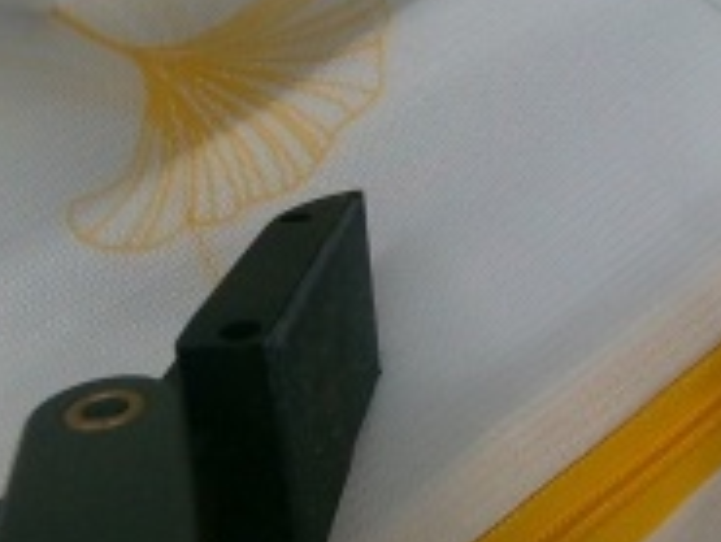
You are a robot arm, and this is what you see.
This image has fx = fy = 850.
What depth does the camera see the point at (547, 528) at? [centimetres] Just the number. 11.9
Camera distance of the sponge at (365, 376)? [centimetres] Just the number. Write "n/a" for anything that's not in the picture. n/a
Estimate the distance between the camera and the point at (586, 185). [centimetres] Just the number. 14.0
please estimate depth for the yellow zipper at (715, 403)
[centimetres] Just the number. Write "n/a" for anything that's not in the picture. 12.4
